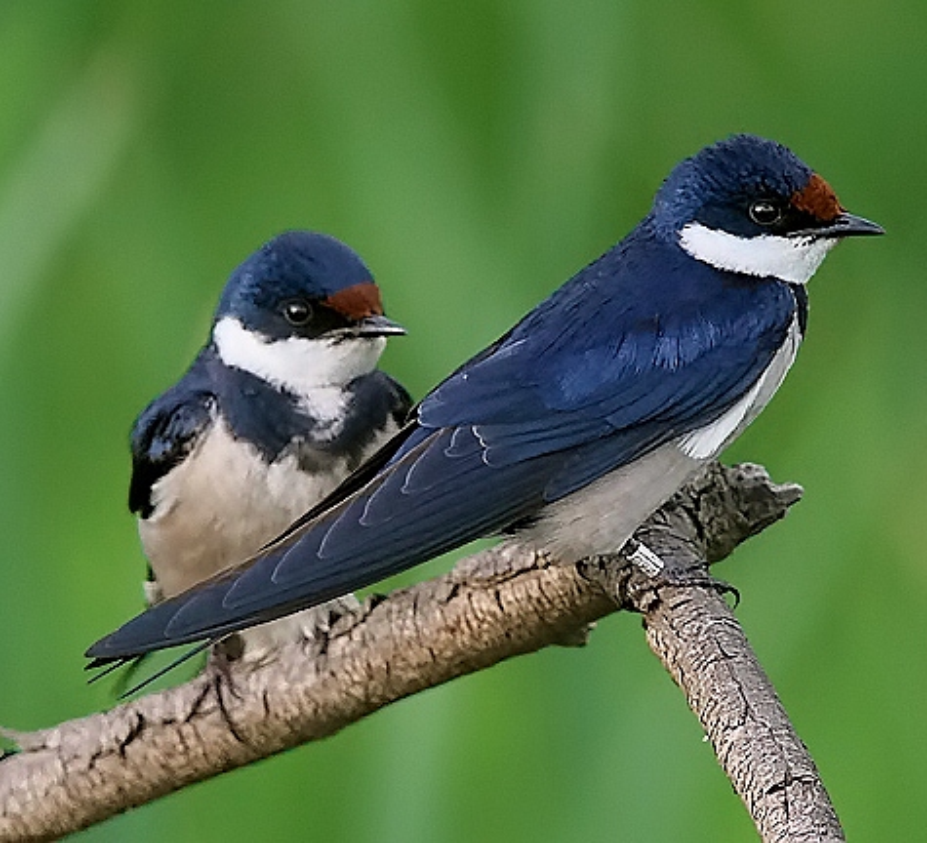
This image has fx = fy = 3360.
The larger swallow @ column 568, row 399 is roughly 3.6 cm across.
